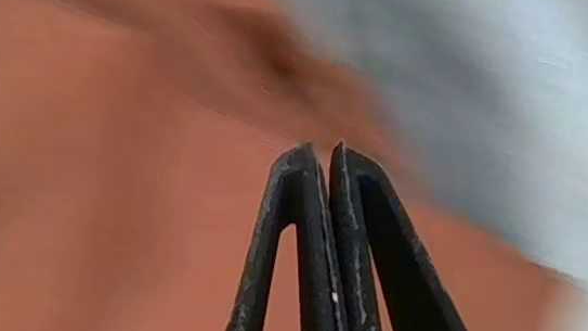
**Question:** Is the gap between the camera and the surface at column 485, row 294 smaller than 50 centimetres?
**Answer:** Yep.

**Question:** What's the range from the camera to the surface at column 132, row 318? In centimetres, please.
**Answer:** About 23.4 centimetres.

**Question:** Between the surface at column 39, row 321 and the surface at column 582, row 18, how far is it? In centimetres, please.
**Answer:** About 21.4 centimetres.

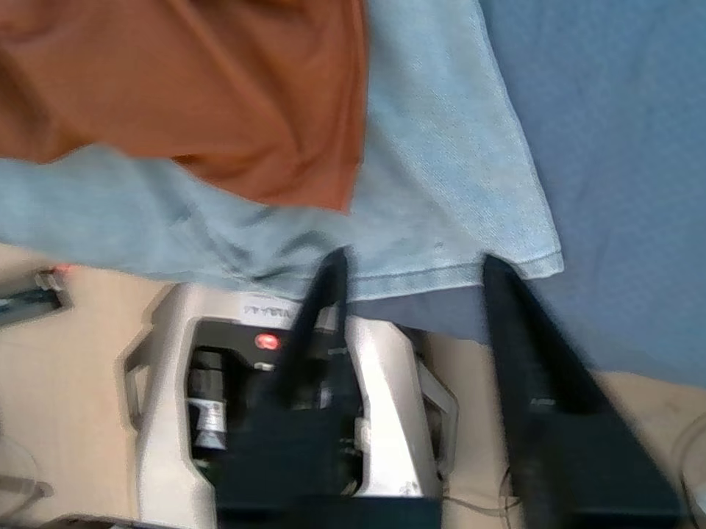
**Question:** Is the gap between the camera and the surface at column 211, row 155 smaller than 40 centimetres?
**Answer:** Yep.

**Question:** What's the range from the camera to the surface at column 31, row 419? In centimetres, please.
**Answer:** About 137.7 centimetres.

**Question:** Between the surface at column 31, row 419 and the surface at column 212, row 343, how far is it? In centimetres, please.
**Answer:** About 90.9 centimetres.

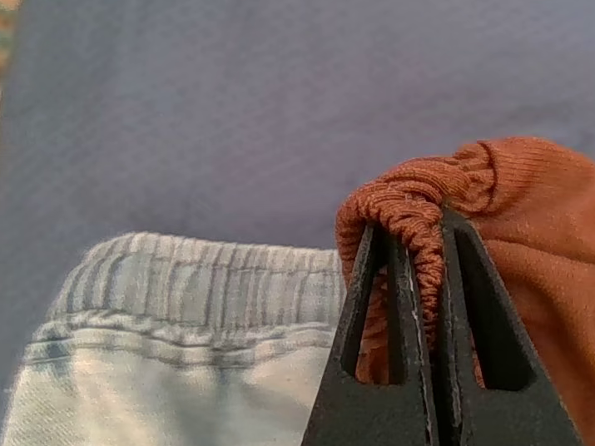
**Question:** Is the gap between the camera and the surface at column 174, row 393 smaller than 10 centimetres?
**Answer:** Nope.

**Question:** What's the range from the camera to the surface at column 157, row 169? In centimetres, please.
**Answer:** About 24.6 centimetres.

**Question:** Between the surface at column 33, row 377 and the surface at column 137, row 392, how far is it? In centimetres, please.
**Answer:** About 3.9 centimetres.

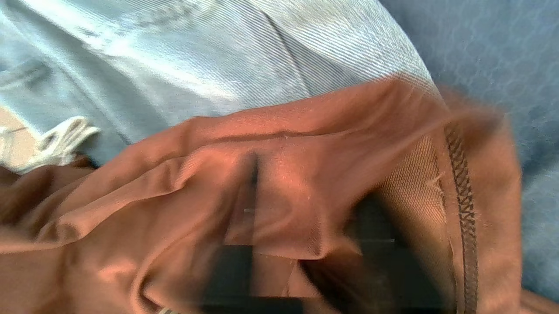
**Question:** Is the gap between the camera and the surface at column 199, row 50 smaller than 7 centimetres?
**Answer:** Nope.

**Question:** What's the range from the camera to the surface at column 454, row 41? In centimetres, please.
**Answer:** About 13.0 centimetres.

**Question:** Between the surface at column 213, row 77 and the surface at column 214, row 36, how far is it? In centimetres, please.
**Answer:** About 2.1 centimetres.

